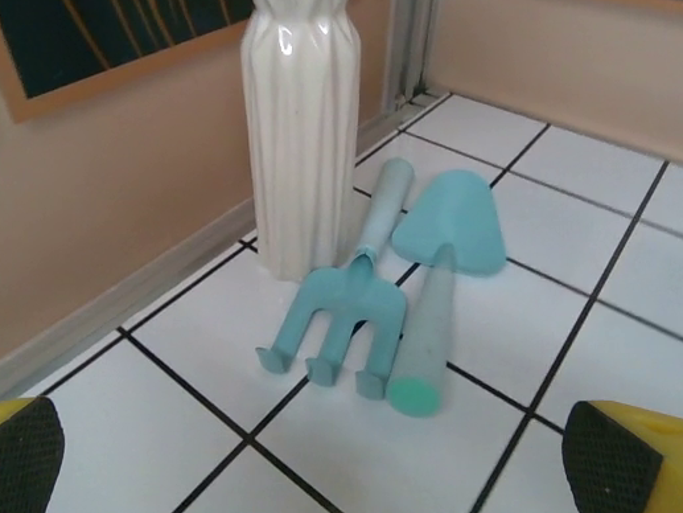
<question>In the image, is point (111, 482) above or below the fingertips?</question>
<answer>below</answer>
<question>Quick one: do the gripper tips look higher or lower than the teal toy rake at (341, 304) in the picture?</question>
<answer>lower</answer>
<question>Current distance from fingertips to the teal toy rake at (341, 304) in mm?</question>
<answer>around 215mm</answer>
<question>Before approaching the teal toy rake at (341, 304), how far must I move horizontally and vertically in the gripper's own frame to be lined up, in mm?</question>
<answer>right: 19mm / down: 101mm</answer>
